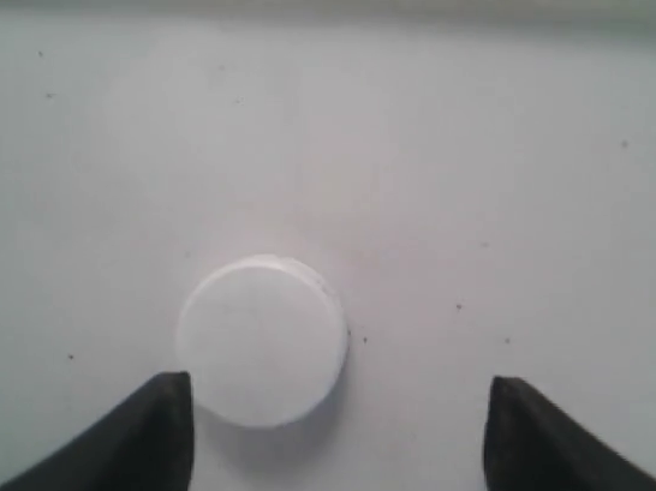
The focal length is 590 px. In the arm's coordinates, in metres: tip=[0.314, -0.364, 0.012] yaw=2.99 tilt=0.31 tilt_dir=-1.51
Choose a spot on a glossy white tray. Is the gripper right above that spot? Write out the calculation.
Glossy white tray: at (535, 180)
Spot straight below the gripper: (354, 372)
Offset right in the picture: about 0.046 m
Offset up in the picture: about 0.051 m
Picture right, in the arm's axes = (cos(yaw), sin(yaw)) = (cos(2.99), sin(2.99)) = (-0.989, 0.151)
Picture up, in the arm's axes = (-sin(yaw), cos(yaw)) = (-0.151, -0.989)
Move = offset right * picture right + offset up * picture up = 0.046 * (-0.989, 0.151) + 0.051 * (-0.151, -0.989) = (-0.053, -0.043) m
Target = tip + move = (0.314, -0.364) + (-0.053, -0.043) = (0.261, -0.407) m
Length of the move = sqrt((-0.053)^2 + (-0.043)^2) = 0.068 m
Lined up (within 0.02 m)? 0.068 >= 0.02, so no
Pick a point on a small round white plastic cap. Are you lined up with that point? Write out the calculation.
Small round white plastic cap: at (264, 339)
Spot straight below the gripper: (354, 372)
Offset right in the picture: about -0.023 m
Offset up in the picture: about 0.011 m
Picture right, in the arm's axes = (cos(yaw), sin(yaw)) = (cos(2.99), sin(2.99)) = (-0.989, 0.151)
Picture up, in the arm's axes = (-sin(yaw), cos(yaw)) = (-0.151, -0.989)
Move = offset right * picture right + offset up * picture up = -0.023 * (-0.989, 0.151) + 0.011 * (-0.151, -0.989) = (0.021, -0.014) m
Target = tip + move = (0.314, -0.364) + (0.021, -0.014) = (0.335, -0.378) m
Length of the move = sqrt(0.021^2 + (-0.014)^2) = 0.025 m
Lined up (within 0.02 m)? 0.025 >= 0.02, so no
